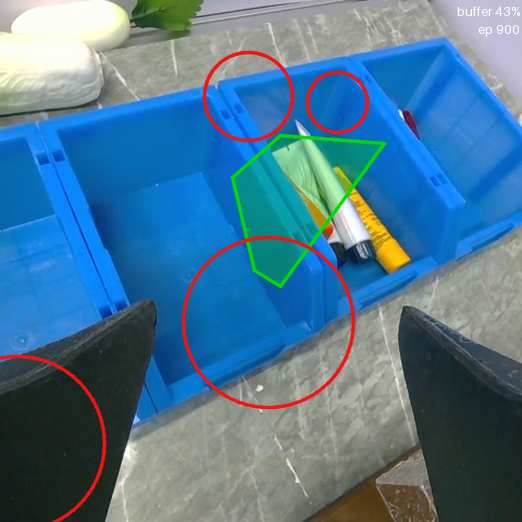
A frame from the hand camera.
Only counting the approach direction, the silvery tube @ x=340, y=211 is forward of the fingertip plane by 9.8 in.
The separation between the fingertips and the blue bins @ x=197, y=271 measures 11.5 in.
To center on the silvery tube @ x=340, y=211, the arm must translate right.
